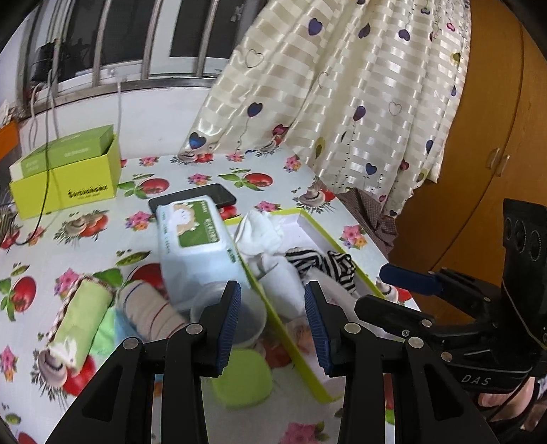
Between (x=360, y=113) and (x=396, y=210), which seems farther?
(x=396, y=210)

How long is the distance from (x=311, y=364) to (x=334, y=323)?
0.559 feet

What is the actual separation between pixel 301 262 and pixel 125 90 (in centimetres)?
55.6

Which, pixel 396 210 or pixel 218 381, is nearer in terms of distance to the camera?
pixel 218 381

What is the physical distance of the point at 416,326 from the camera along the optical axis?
3.70 inches

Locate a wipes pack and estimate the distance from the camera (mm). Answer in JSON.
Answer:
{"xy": [192, 235], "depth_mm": 239}

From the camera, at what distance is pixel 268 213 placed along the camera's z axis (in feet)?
1.092

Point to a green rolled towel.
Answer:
[81, 319]

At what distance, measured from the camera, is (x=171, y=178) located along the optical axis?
44.9 centimetres

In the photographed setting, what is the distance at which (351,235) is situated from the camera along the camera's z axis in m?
0.399

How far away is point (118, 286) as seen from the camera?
0.222 meters

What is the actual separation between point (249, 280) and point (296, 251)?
0.227 ft

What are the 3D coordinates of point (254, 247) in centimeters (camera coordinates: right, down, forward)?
(-2.7, 3.6, 30.5)

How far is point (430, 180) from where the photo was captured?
777 mm

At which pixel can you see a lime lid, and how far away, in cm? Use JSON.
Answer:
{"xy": [244, 380], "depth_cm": 13.5}

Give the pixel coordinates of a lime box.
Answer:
[63, 185]

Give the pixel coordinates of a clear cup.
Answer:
(251,325)

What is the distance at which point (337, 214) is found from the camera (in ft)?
1.416

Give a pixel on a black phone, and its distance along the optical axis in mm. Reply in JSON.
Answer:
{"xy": [220, 196], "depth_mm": 417}

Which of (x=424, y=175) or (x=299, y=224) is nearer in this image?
(x=299, y=224)

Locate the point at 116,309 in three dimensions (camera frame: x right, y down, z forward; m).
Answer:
(-0.165, 0.089, 0.170)
